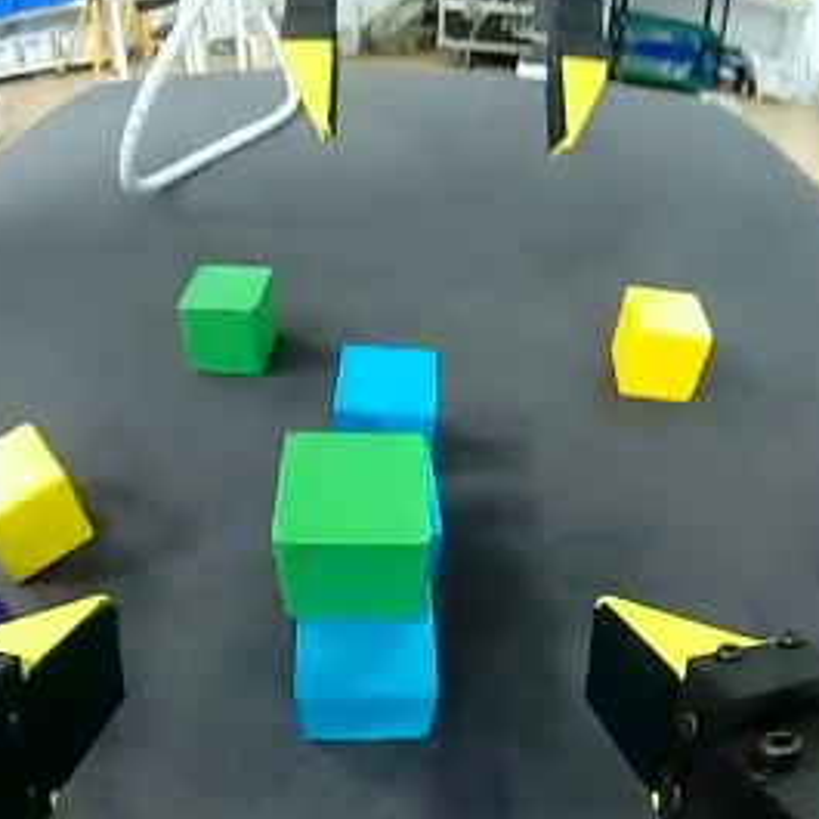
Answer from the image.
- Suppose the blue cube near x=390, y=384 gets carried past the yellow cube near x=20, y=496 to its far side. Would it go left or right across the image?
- Left
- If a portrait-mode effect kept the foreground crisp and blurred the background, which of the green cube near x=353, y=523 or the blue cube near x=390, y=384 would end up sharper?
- The green cube
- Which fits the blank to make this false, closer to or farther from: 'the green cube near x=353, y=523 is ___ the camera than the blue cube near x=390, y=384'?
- Farther from
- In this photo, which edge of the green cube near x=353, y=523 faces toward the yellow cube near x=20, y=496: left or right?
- Left
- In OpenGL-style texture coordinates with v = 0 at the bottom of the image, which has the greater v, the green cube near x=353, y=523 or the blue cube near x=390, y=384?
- The blue cube
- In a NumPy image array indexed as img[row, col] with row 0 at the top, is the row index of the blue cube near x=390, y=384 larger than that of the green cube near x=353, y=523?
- No
